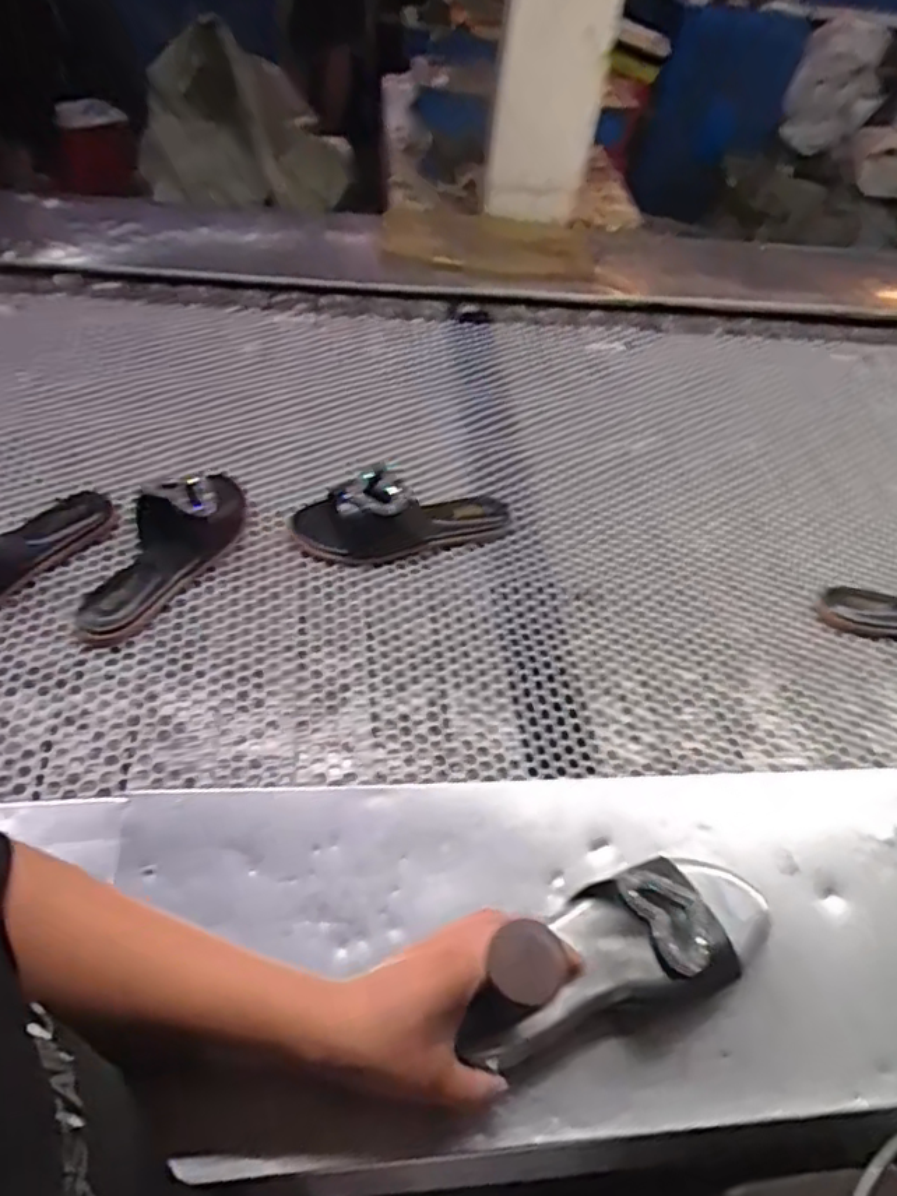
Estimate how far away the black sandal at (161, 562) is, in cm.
77.9
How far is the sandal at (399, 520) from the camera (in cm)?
85.4
